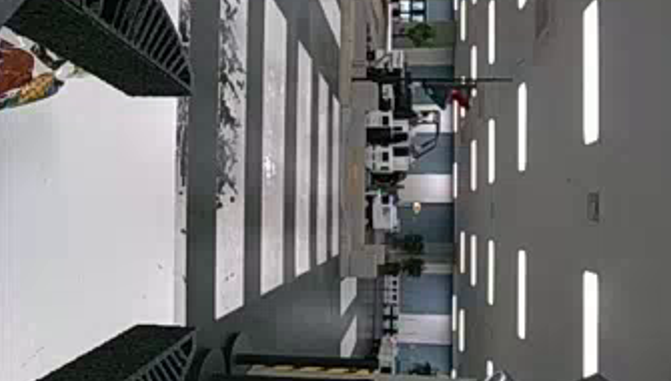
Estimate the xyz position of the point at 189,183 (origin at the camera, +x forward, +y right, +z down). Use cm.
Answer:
(214.3, -70.6, -3.2)

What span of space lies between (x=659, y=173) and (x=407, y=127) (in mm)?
7284

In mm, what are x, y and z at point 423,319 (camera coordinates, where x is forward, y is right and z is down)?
(12046, 2492, 3655)

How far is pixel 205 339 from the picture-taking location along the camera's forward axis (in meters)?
2.277

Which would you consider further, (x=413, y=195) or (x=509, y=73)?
(x=413, y=195)

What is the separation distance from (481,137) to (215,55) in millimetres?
7846

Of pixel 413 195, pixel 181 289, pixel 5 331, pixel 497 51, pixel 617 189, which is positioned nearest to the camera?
pixel 5 331

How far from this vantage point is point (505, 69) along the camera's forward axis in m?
7.136

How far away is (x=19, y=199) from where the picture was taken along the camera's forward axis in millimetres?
367

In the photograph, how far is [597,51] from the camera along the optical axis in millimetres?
3743

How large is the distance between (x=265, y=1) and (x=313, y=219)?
227.0cm

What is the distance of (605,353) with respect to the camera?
3.378 m

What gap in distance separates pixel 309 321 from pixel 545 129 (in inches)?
140.01

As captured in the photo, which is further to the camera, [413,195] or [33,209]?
[413,195]

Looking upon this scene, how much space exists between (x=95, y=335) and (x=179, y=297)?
1.690 meters

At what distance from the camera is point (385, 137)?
360.70 inches

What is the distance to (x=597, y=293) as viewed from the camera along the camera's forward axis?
3588 millimetres

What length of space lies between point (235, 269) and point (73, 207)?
7.645 ft

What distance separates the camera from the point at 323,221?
529.4 centimetres

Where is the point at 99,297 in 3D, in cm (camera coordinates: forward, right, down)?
(45.5, -24.4, 11.1)

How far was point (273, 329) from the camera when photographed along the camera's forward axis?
337.2cm

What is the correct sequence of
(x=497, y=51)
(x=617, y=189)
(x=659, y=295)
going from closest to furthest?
(x=659, y=295), (x=617, y=189), (x=497, y=51)

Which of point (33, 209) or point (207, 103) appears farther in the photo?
point (207, 103)
